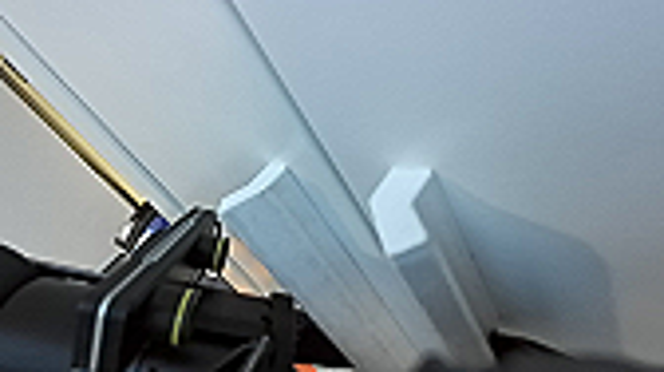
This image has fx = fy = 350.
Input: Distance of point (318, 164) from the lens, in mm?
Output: about 130 millimeters
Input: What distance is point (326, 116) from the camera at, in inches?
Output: about 4.2 inches
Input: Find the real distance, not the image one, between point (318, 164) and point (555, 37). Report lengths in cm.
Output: about 8.5 centimeters
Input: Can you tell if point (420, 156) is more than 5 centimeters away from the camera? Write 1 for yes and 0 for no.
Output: 1
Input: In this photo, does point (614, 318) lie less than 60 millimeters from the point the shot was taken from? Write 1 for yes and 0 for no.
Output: 0
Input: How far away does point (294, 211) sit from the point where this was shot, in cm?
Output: about 14.9 centimeters
